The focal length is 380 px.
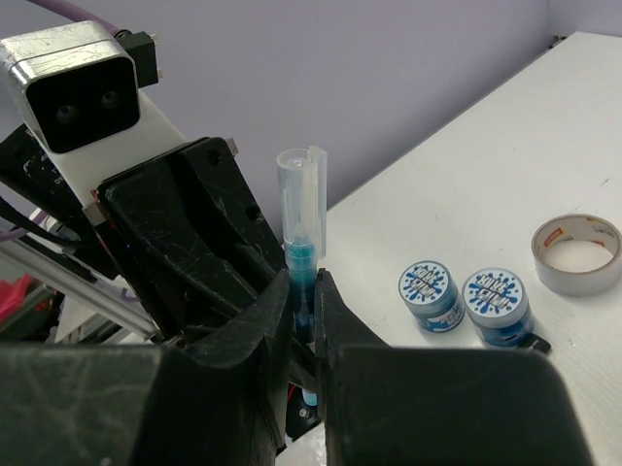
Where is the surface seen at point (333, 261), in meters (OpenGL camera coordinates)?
(0.024, -0.053, -0.642)

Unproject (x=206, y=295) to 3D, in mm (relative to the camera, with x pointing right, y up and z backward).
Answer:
(-47, -27, -158)

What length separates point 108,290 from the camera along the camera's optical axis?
27.38 inches

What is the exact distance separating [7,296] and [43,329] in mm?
429

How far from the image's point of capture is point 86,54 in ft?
0.47

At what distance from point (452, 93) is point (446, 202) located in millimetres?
282

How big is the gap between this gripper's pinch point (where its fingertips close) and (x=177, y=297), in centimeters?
6.6

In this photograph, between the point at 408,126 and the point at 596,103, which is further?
the point at 408,126

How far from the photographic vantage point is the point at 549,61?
0.69m

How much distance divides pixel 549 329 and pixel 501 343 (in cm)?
5.5

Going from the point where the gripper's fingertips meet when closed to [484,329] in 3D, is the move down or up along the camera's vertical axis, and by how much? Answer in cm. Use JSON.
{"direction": "down", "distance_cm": 8.8}

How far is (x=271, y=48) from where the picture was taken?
0.59 m

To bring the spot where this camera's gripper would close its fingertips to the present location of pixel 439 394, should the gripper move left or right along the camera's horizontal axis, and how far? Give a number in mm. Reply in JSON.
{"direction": "right", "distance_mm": 16}

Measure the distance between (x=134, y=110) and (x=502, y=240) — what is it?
1.581 ft

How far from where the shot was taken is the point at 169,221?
16.3cm

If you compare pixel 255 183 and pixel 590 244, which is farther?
pixel 255 183

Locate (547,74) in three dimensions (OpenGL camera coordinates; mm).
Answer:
(408, 279, -674)

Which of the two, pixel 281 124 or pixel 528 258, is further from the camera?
pixel 281 124

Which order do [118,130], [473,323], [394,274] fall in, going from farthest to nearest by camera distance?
[394,274] → [473,323] → [118,130]

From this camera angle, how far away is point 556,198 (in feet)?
1.68

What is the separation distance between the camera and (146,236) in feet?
0.52

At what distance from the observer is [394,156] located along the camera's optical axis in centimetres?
78.2

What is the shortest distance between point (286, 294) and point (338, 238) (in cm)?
56.0

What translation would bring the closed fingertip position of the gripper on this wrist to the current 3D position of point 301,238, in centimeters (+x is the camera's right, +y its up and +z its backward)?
(0.1, 1.7, 3.5)

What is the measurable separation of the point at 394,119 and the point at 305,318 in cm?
66.5

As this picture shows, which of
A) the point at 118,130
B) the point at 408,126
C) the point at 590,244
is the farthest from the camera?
the point at 408,126

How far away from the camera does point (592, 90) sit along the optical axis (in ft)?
1.97
